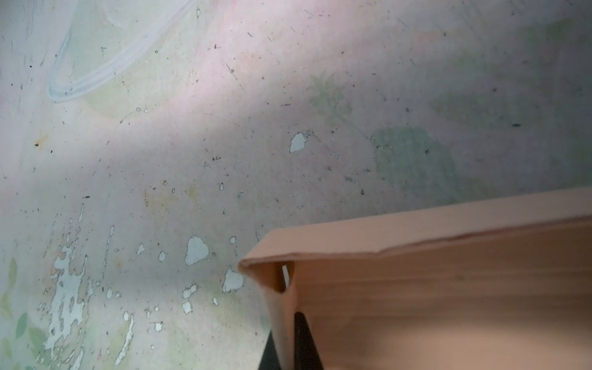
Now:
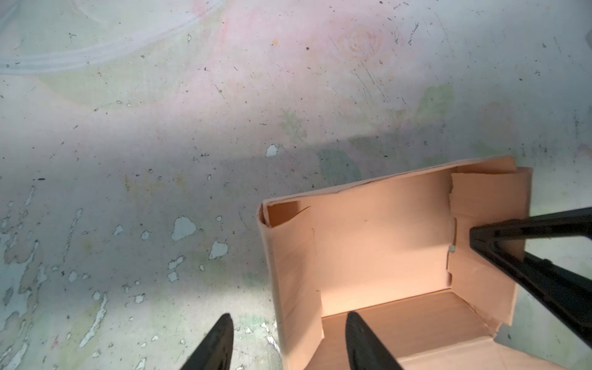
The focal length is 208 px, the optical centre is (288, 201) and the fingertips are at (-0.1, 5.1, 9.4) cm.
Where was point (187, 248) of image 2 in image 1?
[200, 275]
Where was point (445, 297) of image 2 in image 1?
out of view
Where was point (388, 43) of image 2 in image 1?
out of view
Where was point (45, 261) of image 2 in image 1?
[92, 276]
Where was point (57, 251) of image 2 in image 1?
[99, 266]
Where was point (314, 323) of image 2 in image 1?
out of view
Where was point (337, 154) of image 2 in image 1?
[407, 135]
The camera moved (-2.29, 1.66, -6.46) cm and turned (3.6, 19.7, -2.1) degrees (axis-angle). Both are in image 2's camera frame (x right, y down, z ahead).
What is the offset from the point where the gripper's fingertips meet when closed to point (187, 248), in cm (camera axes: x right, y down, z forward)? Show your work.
Match in image 1: (200, 275)
Lens distortion: small
Corrected for the turn = (200, 275) rotated by (-3.6, -19.7, 2.1) degrees = (88, 306)
Shift in x = 88 - 187 = -99 px
Pixels from centre = 88 - 288 = -200 px
Depth = (focal length · move right - pixels from centre · move ahead) / shift = (208 · (-2.29) - (-200) · (-6.46)) / (-99) = (-476.32 - 1292) / (-99) = -1768.32 / (-99) = 17.9 cm
Right of the camera ≈ -8.6 cm
Down from the camera ≈ 3.7 cm
Offset = (right, down, depth) - fingertips = (-8.6, 3.7, 17.9) - (-0.1, 5.1, 9.4) = (-8.5, -1.4, 8.5) cm
Between the fingers? no
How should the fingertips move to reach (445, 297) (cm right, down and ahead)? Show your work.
Match in image 1: out of view, so can't triangulate
Depth by eye ≈ 17.1 cm
Right of the camera ≈ 13.0 cm
Down from the camera ≈ 7.3 cm
Offset = (right, down, depth) - fingertips = (13.0, 7.3, 17.1) - (-0.1, 5.1, 9.4) = (13.1, 2.2, 7.7) cm
Between the fingers? no
